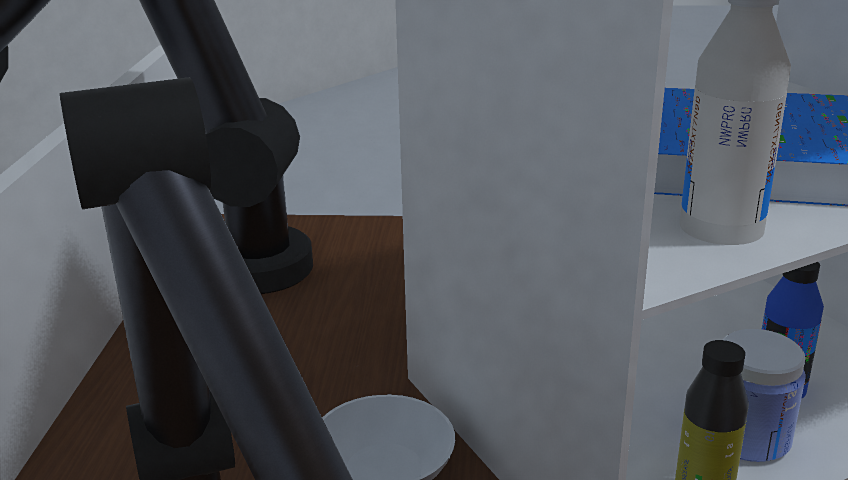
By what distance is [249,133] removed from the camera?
1.003 m

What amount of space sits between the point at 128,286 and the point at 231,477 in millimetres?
319

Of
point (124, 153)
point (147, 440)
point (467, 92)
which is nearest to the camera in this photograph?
point (124, 153)

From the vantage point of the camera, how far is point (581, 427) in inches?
25.74

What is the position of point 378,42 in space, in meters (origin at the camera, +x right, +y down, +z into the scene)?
(-0.200, -0.868, 4.083)

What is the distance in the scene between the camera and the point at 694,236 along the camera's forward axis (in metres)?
0.659

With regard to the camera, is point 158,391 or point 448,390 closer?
point 158,391

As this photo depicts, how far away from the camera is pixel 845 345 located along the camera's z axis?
0.955m

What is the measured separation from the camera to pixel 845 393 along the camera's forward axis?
0.882 metres

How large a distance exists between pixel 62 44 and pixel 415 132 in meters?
2.603

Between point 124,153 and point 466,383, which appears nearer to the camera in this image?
point 124,153

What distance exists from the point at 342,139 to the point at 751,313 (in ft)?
8.208

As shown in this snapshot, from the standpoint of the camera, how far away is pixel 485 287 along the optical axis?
73.6 centimetres

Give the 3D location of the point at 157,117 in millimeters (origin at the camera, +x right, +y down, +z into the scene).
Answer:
(-135, -62, 469)

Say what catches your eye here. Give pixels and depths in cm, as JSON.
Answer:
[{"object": "bottle", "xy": [735, 127], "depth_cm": 61.1}, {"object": "jar", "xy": [770, 392], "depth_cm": 75.9}]

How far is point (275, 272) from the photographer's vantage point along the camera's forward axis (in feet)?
3.531

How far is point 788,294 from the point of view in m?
0.834

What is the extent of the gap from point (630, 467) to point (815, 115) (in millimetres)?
336
